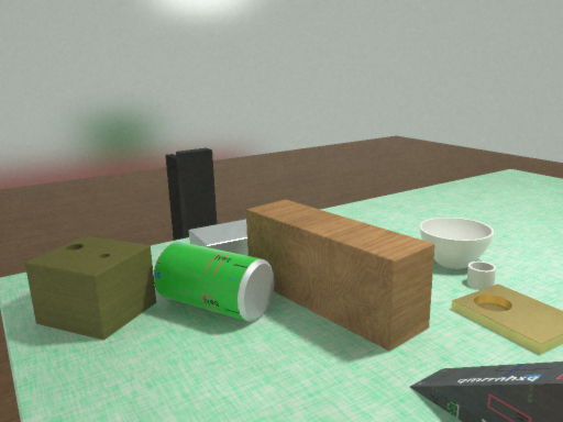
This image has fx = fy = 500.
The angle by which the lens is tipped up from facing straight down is 73 deg.
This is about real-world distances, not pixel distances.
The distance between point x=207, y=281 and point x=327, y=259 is 5 inches.
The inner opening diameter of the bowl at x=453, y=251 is 3 inches.
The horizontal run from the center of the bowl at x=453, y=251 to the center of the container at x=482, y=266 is 3 inches.
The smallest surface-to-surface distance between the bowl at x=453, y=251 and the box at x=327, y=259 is 5 inches.
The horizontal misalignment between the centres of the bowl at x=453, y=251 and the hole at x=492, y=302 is 5 inches.
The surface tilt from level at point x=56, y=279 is 90 deg.
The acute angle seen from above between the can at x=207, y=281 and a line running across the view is 31 deg.
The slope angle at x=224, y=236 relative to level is 2 deg.
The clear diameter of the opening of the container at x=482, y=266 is 1 inch.
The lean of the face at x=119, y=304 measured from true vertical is 0 deg.
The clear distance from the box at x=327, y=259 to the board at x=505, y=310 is 2 inches.
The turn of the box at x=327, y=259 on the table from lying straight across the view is 50 deg.
